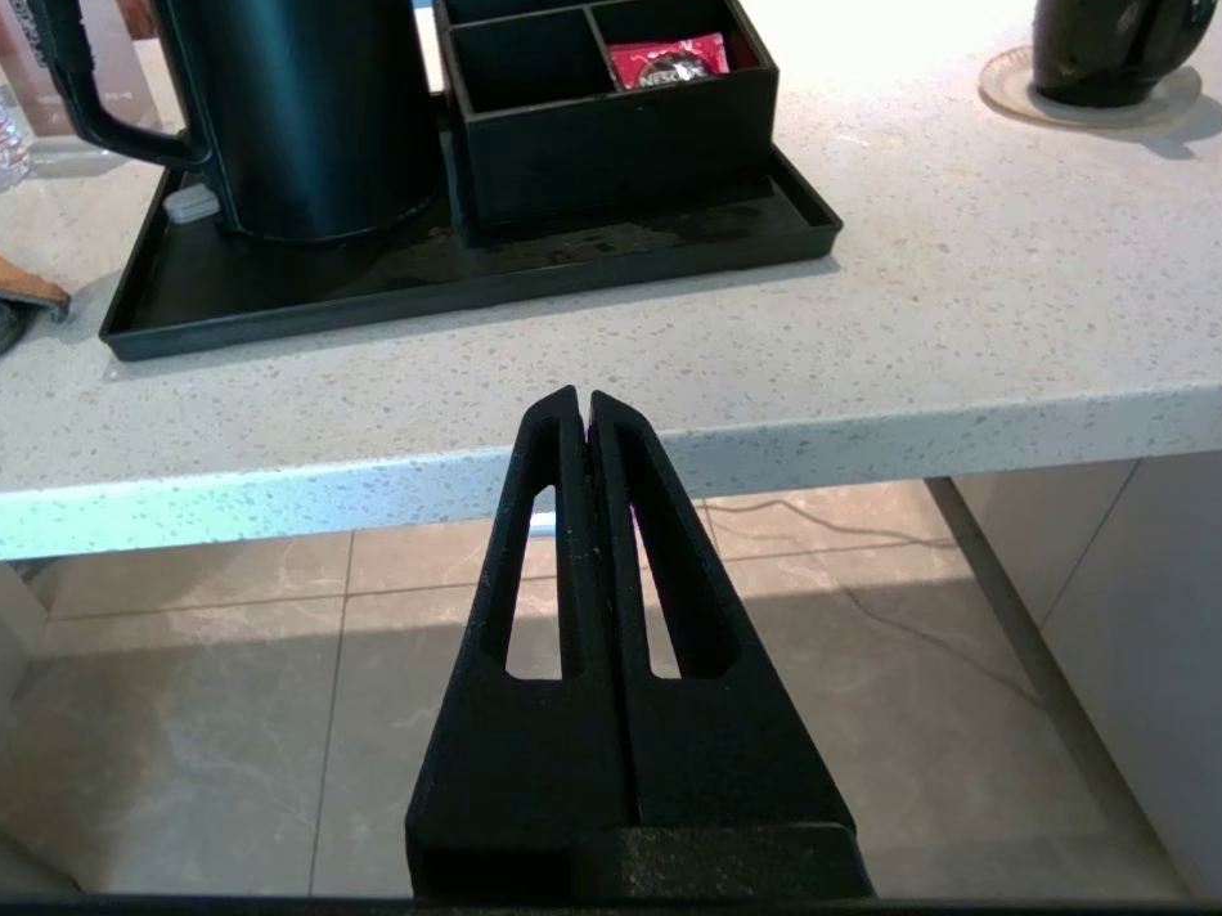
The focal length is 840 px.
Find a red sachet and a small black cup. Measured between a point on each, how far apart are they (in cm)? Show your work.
Red sachet: at (650, 62), depth ≈ 47.6 cm
Small black cup: at (1113, 36), depth ≈ 46.4 cm
Difference in the image plane ≈ 25.8 cm
Depth difference = 47.6 - 46.4 = 1.2 cm
Straight-line distance = sqrt(difference in the image plane^2 + depth difference^2) = sqrt(25.8^2 + 1.2^2) = 25.8 cm
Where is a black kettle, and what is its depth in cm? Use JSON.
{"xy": [308, 142], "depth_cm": 42.3}
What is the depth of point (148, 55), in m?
0.723
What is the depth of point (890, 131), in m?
0.503
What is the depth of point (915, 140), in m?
0.492
